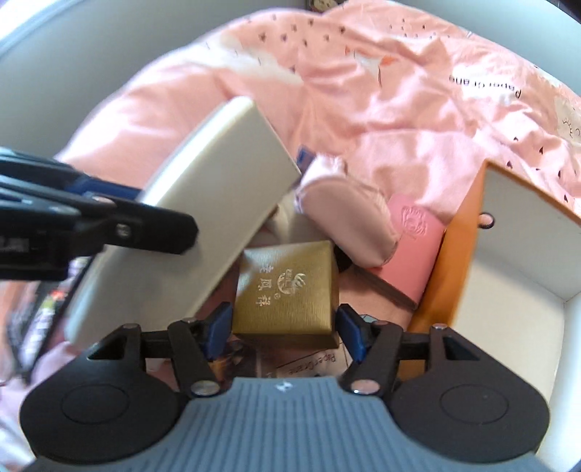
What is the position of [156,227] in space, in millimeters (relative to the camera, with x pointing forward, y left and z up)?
(91, 47, 6)

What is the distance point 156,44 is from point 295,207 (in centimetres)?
124.5

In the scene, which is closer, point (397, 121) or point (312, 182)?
point (312, 182)

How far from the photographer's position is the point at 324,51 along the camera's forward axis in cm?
37.1

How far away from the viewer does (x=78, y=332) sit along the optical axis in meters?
0.089

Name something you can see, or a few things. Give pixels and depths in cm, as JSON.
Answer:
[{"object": "pink card box", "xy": [414, 247], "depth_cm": 24.2}, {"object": "gold gift box", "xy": [287, 287], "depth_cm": 13.6}, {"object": "pink pouch", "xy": [345, 214], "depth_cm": 18.0}]

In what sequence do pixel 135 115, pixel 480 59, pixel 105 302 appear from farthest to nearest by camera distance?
1. pixel 480 59
2. pixel 135 115
3. pixel 105 302

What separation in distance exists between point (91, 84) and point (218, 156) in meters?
1.192

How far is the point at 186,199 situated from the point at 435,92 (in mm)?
462

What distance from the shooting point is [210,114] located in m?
0.239

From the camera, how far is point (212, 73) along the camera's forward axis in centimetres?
26.0

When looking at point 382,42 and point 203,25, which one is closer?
point 382,42

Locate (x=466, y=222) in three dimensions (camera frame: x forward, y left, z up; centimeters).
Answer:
(17.5, -14.0, 1.7)

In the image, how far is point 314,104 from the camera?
342 mm

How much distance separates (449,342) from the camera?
0.237 ft

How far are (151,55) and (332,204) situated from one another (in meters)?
1.265

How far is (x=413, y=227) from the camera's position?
0.251m

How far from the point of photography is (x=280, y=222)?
21.2cm
